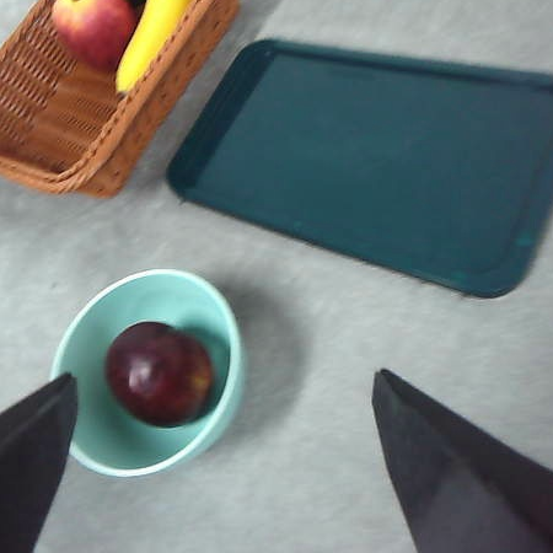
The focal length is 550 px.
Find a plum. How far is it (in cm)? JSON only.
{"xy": [159, 368], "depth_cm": 30.6}
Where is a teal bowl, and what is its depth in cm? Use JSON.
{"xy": [112, 443], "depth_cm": 32.6}
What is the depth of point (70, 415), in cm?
11.7
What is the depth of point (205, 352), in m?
0.336
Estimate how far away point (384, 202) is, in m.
0.366
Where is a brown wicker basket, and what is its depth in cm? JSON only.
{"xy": [41, 119], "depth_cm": 53.8}
